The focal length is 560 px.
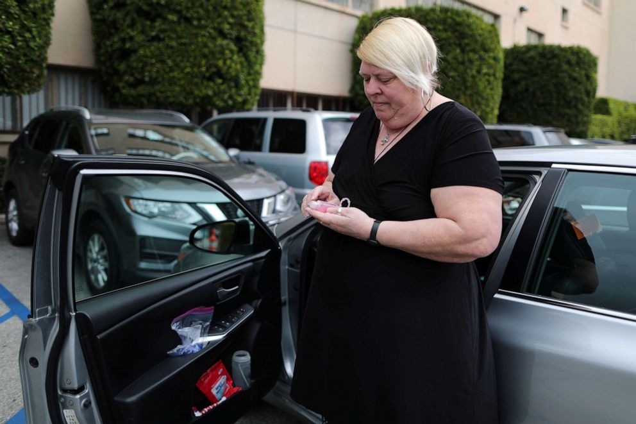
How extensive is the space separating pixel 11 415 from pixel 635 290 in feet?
9.93

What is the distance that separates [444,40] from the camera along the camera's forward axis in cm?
1407

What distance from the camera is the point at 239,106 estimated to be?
10836 millimetres

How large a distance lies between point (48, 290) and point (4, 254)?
5.31m

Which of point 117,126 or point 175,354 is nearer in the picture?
point 175,354

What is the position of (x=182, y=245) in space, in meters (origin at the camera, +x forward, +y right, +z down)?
(4.50, -1.09, 0.27)

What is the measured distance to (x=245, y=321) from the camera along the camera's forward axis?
7.84 ft

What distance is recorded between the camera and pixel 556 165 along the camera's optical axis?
2100 millimetres

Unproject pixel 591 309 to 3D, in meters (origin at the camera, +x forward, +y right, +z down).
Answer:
(1.82, 0.89, 0.32)

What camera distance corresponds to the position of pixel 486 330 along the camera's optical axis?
176cm

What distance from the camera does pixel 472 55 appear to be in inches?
560

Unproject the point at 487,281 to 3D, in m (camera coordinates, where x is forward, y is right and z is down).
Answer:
(2.05, 0.62, 0.26)

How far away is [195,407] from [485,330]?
1100mm

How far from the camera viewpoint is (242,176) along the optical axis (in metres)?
5.96

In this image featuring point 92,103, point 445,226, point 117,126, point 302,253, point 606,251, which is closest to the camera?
point 445,226

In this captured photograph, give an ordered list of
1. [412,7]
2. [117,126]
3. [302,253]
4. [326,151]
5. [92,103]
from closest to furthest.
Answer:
[302,253] < [117,126] < [326,151] < [92,103] < [412,7]

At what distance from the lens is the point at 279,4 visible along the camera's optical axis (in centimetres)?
1326

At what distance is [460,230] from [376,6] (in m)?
15.5

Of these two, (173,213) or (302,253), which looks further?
(173,213)

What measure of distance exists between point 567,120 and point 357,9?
25.4 feet

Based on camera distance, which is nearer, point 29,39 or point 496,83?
point 29,39

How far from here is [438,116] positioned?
1.62 m

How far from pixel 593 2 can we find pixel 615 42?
352 centimetres
